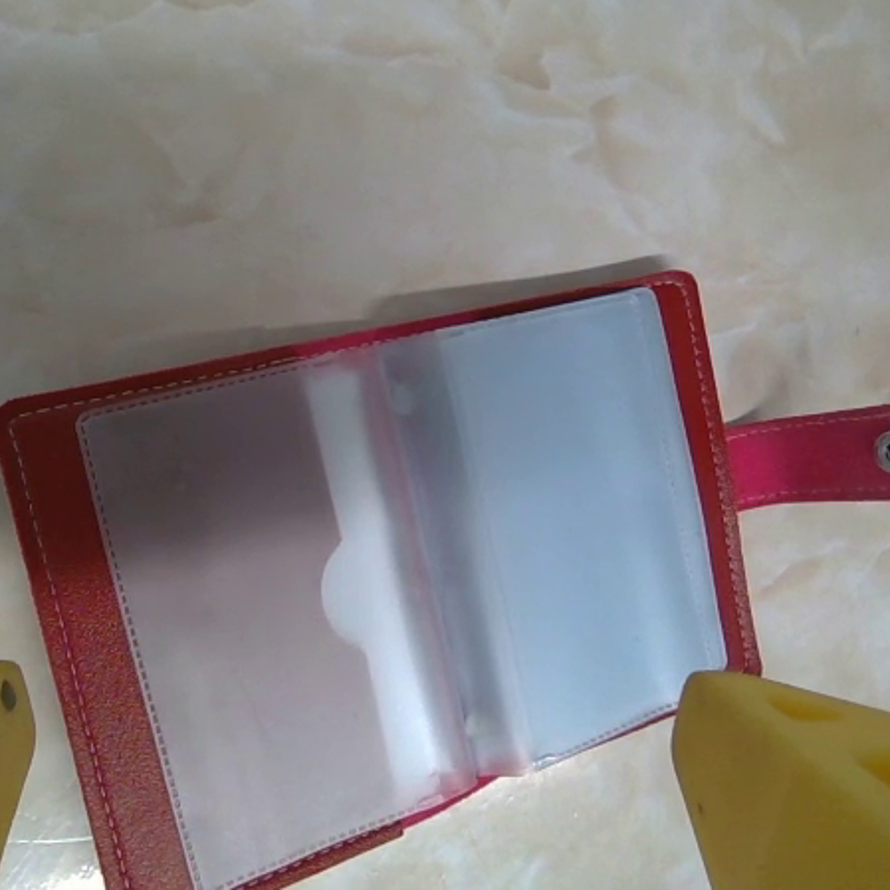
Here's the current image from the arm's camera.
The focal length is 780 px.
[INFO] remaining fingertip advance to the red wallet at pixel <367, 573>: 0.060 meters
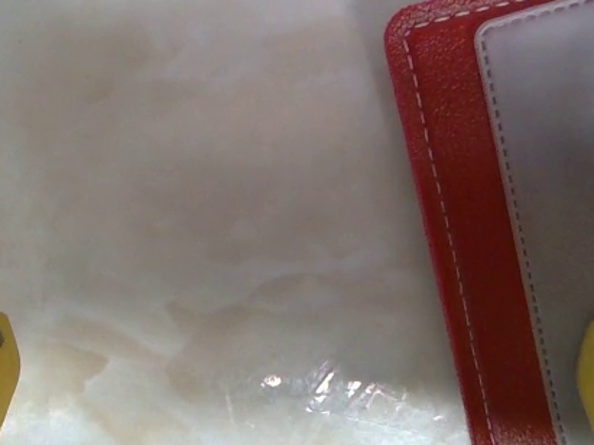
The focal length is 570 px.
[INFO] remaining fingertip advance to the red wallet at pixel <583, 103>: 0.014 meters
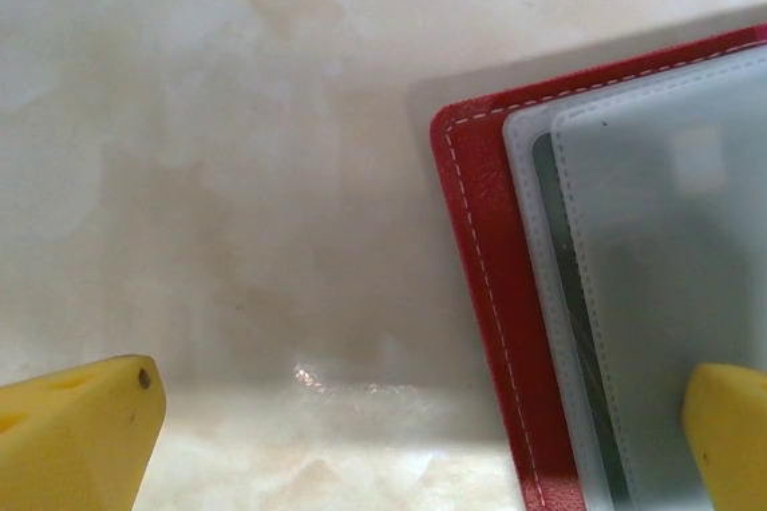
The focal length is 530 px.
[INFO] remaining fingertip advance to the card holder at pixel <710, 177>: 0.012 meters
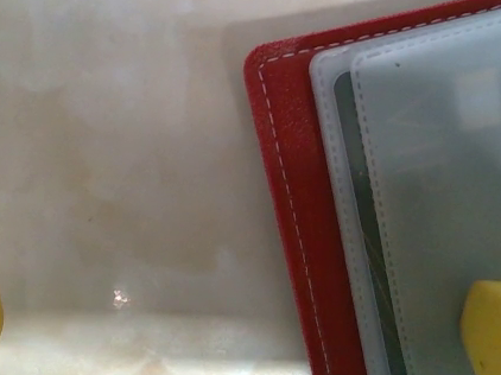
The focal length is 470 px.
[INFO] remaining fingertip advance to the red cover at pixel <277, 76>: 0.017 meters
